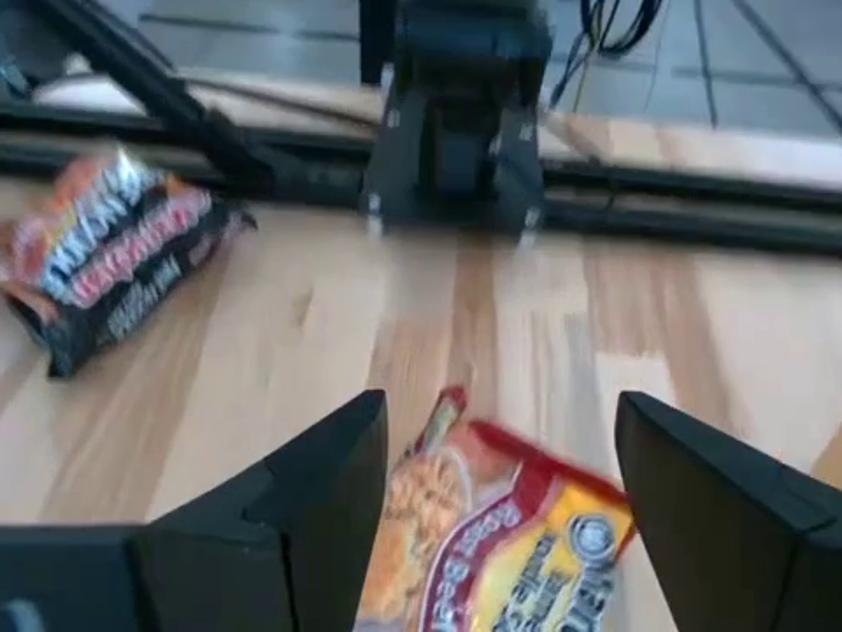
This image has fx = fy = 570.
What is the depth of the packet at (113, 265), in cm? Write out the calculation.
Actual size ≈ 8.7 cm
Endpoints: (50, 194), (152, 310)
Apparent size = √((152 - 50)² + (310 - 194)²) = 154 px
Depth = focal length · actual size / apparent size = 570 · 8.7 / 154 = 32.2 cm
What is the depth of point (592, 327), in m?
0.36
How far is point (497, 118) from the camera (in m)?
0.36
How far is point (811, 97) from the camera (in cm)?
242.0
